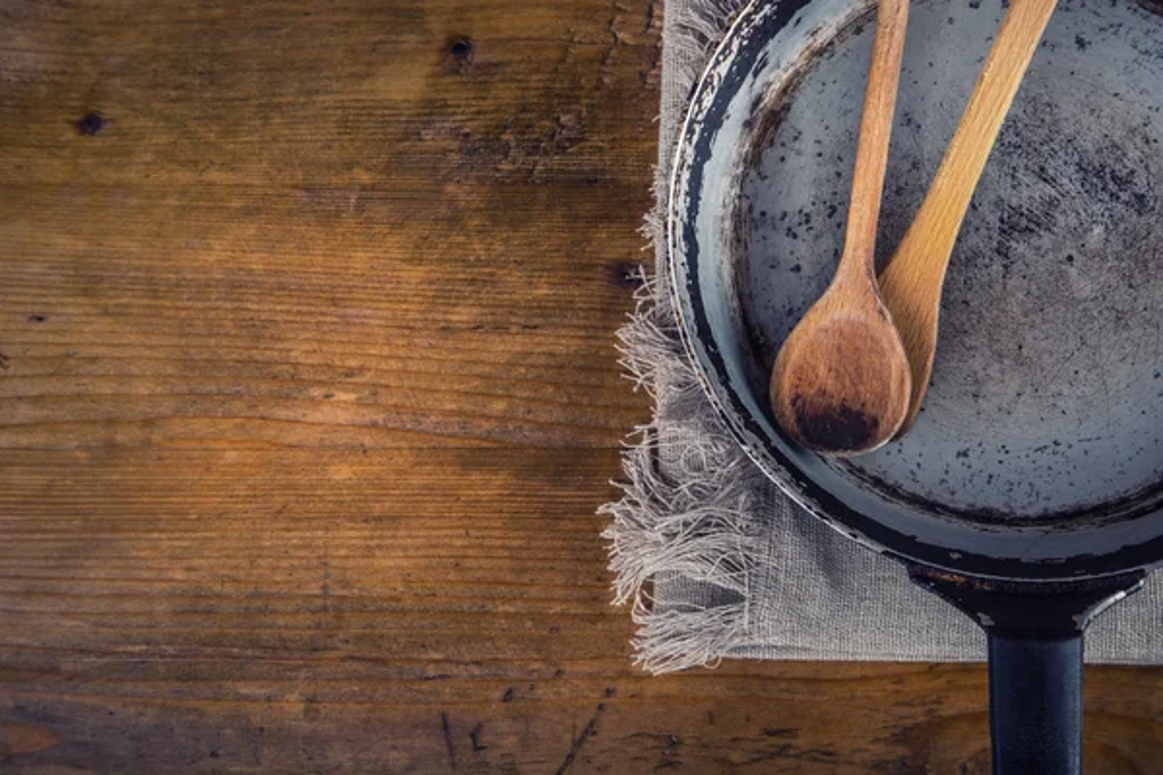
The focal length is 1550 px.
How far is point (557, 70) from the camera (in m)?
0.759
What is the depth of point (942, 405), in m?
0.700
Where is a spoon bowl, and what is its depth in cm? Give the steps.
Location: (842, 376)
Opposite edges: (834, 452), (849, 291)
Size in the image = √((849 - 834)² + (452 - 291)²) = 162 px
Real size ≈ 6.9 cm
Depth = focal length · real size / size in the image = 1550 · 6.9 / 162 = 66.0 cm
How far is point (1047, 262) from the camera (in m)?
0.691
